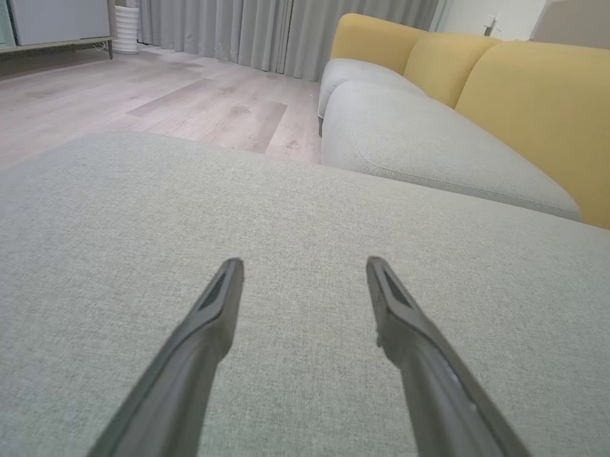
Q1. what is distance of point (x=347, y=128) to the camera
I need it in feet.
A1. 2.9

Q2. Is point (x=557, y=437) nearer the camera than point (x=136, y=251) is? (Y/N)
A2. Y

Q3. At what distance from the camera does point (x=40, y=124) appear? I need it in feet.
A3. 4.1

Q4. Which is at less depth: point (x=318, y=44) or point (x=229, y=87)?
A4. point (x=229, y=87)

Q5. Can you tell how far point (x=86, y=92) is from the camera? I need it in feet.
A5. 5.5

Q6. Not the pixel distance, the real one: how far is point (x=229, y=87) from point (x=318, y=44)? I need it in feet.
A6. 4.7

